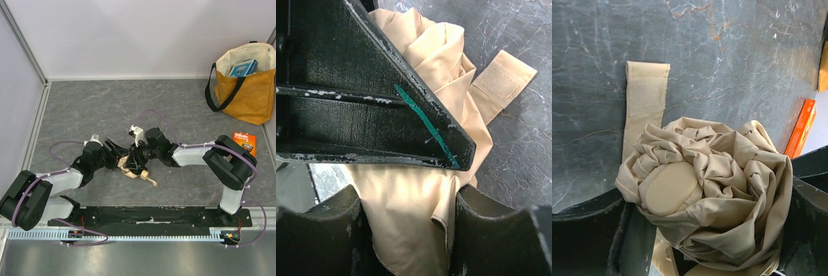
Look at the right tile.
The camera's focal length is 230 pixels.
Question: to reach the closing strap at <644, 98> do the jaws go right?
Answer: Nope.

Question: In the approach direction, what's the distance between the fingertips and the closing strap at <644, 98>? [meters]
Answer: 0.029m.

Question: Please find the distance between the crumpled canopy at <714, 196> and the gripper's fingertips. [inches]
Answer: 2.5in.

